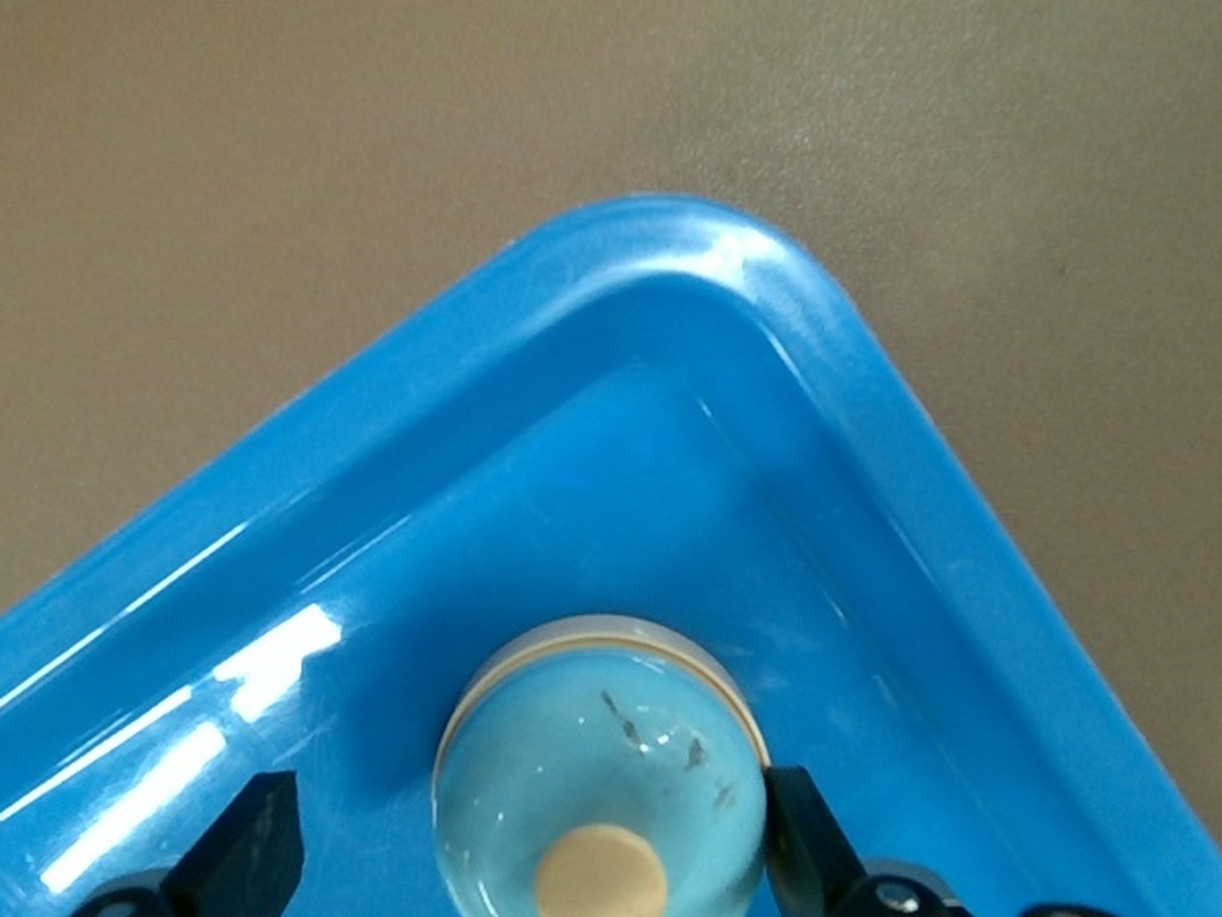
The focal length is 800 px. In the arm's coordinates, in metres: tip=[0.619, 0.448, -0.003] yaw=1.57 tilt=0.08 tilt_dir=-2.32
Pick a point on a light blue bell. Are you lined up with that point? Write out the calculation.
Light blue bell: at (599, 811)
Going straight down, the gripper lands at: (530, 784)
Gap right in the image ≈ 0.016 m
Gap up in the image ≈ 0.016 m (as if seen from straight overhead; perspective puts the point's pixel below the landing spot)
Image right, in the arm's axes = (cos(yaw), sin(yaw)) = (cos(1.57), sin(1.57)) = (0.001, 1.000)
Image up, in the arm's axes = (-sin(yaw), cos(yaw)) = (-1.000, 0.001)
Move = gap right × image right + gap up × image up = 0.016 × (0.001, 1.000) + 0.016 × (-1.000, 0.001) = (-0.016, 0.016) m
Goal = tip + move = (0.619, 0.448) + (-0.016, 0.016) = (0.603, 0.464) m
Distance to move = √((-0.016)² + 0.016²) = 0.023 m
Lined up (within 0.02 m)? 0.023 ≥ 0.02, so no
